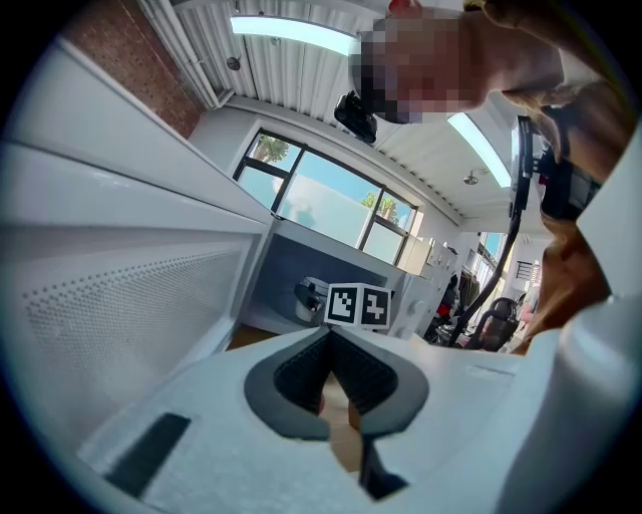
Operator: Give the depth of point x=296, y=179 relative to the camera.
Robot: 249 centimeters.
Operator: the depth at point x=306, y=165?
Robot: 247 centimeters.
Operator: Need the farther of point x=292, y=129 and point x=379, y=181 from the camera.
Robot: Point x=379, y=181.
Operator: Measure the straight-line distance from point x=386, y=216 to point x=292, y=129.
Robot: 241 centimeters.
Operator: Give me the range from the camera to point x=419, y=226.
Robot: 264 centimeters.
Operator: How long would a straight line from point x=306, y=165 to point x=296, y=179 be?
Robot: 32 centimeters.
Operator: From point x=359, y=229, how far is point x=419, y=226?
Robot: 122 centimeters.
Operator: How far away does point x=359, y=229 sit from the point where this was shot?
Robot: 277 centimeters.
